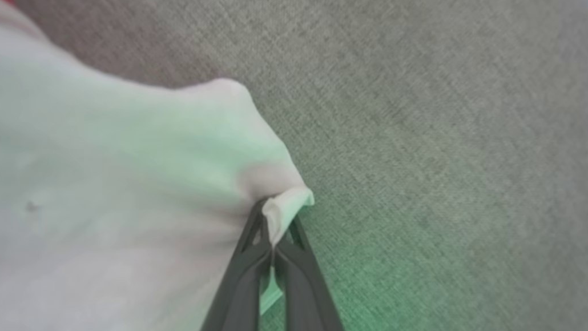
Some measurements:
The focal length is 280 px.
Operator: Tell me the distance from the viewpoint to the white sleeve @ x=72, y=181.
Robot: 7.5 centimeters.
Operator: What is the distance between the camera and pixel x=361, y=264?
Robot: 9.9 centimeters.
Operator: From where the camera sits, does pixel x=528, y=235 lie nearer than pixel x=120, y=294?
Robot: No.
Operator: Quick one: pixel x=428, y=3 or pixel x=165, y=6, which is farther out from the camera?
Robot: Pixel x=428, y=3.
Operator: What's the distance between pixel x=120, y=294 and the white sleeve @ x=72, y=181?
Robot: 3.7 centimeters.
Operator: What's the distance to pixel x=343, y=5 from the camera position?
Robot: 9.8 centimeters.
